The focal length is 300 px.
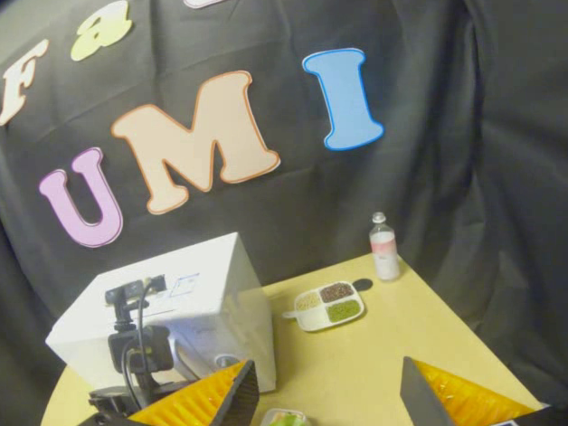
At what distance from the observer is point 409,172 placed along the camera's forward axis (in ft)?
2.389

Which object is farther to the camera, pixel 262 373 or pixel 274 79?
pixel 274 79

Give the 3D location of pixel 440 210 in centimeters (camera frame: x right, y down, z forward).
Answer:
(46.7, -2.0, 78.5)

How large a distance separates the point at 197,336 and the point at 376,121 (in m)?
0.673

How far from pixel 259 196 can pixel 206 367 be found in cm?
47.0

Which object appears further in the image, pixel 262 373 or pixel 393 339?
pixel 393 339

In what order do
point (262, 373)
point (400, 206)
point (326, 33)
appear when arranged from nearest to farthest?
point (262, 373) < point (326, 33) < point (400, 206)

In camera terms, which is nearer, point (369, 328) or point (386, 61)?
point (369, 328)

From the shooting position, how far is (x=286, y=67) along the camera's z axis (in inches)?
24.69

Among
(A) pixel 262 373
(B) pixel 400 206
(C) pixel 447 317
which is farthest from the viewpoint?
(B) pixel 400 206

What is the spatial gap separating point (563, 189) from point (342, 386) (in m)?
0.735

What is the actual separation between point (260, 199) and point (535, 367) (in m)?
1.147

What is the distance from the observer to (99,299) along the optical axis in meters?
0.483

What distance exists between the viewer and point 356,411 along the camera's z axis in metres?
0.350

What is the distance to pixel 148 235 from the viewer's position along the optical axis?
0.731m

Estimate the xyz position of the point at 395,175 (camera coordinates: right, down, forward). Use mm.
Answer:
(295, -122, 731)

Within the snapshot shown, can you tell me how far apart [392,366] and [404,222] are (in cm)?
48.7

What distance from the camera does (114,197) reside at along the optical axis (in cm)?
68.9

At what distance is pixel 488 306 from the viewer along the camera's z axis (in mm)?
837

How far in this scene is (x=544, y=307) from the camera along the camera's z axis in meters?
0.583

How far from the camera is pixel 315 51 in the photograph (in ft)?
2.024

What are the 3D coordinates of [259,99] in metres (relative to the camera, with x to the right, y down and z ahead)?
(-0.068, -0.310, 0.650)

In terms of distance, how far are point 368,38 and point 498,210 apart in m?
0.698
